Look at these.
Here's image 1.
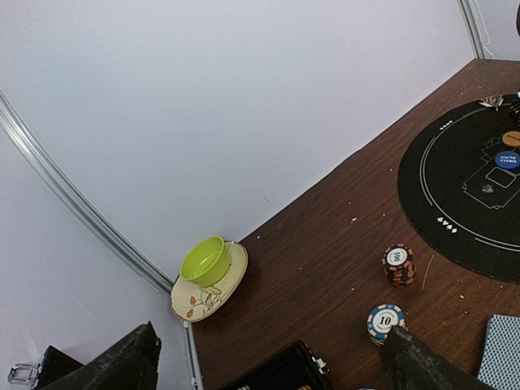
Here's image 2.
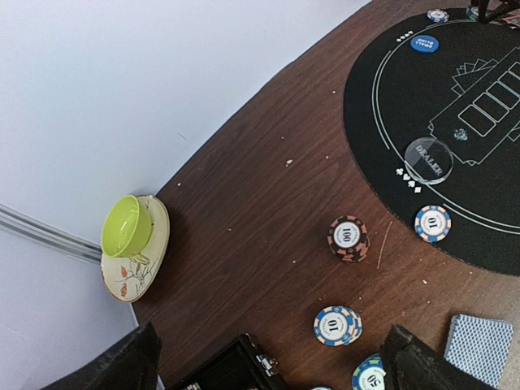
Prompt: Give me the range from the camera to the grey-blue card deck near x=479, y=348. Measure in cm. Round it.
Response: 17 cm

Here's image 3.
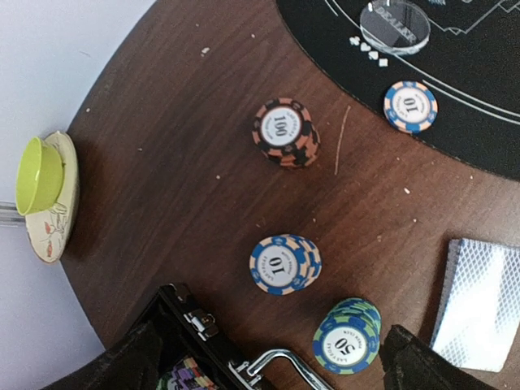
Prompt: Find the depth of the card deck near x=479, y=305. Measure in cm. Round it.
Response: 13 cm

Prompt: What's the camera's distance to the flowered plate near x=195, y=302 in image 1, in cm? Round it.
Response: 51 cm

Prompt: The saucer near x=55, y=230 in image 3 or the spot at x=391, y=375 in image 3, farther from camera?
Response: The saucer near x=55, y=230 in image 3

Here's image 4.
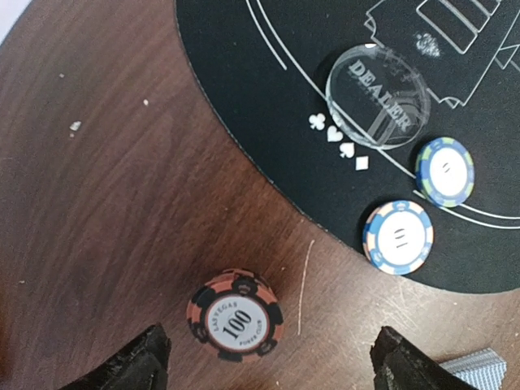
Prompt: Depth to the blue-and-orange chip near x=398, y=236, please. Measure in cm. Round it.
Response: 13 cm

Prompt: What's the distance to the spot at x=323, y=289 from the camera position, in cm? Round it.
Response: 14 cm

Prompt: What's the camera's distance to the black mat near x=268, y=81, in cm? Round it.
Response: 14 cm

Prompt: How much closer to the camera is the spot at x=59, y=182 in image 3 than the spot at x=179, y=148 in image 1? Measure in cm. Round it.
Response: 21 cm

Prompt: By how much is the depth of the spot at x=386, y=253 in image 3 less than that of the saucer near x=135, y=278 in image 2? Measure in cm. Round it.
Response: 25 cm

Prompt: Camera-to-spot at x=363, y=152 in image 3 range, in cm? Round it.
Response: 19 cm

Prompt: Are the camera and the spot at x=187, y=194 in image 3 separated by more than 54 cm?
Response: No

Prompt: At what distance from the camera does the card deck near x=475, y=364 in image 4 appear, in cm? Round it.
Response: 13 cm

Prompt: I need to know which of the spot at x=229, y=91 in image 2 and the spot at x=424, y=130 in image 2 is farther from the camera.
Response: The spot at x=229, y=91 in image 2

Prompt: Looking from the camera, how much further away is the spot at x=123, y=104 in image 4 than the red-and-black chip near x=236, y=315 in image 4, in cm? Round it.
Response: 4 cm

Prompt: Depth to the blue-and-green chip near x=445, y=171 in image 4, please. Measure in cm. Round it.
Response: 13 cm

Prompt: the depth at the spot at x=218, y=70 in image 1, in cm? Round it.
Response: 48 cm

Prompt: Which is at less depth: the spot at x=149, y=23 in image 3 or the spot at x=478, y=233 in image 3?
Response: The spot at x=478, y=233 in image 3

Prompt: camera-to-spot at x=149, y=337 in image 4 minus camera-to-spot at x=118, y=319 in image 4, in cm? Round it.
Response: -6 cm

